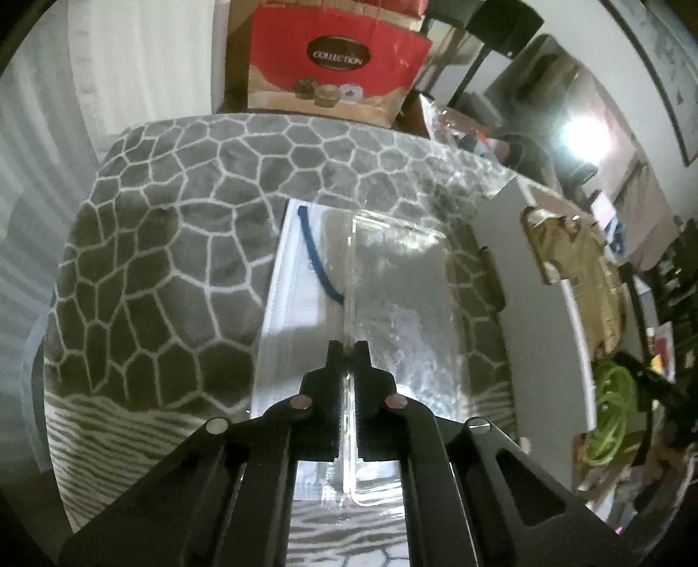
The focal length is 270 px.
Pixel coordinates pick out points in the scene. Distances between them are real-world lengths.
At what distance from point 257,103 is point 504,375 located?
60.7cm

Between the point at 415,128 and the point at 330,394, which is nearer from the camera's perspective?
the point at 330,394

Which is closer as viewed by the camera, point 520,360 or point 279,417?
point 279,417

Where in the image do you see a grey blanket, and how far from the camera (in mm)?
(174,244), 139 mm

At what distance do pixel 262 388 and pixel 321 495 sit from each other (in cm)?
6.5

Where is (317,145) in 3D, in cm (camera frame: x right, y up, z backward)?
(-2.3, 11.1, -19.8)

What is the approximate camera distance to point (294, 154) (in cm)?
18.7

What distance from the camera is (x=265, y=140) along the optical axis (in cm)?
18.7

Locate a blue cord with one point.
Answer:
(314,257)

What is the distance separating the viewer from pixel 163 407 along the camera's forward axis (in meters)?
0.10

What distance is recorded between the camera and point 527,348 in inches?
5.73

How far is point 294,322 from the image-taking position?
0.460 ft

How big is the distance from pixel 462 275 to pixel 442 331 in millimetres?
49

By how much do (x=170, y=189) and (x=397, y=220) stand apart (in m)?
0.17

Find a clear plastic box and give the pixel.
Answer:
(401, 279)

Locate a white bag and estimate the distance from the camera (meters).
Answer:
(292, 305), 0.143 meters

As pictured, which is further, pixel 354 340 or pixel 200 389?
pixel 354 340

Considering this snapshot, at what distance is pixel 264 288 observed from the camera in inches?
5.66

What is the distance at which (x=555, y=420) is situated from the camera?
114 millimetres

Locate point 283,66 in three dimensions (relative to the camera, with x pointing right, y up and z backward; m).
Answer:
(-0.118, 0.406, -0.377)

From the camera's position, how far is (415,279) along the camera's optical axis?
0.17m
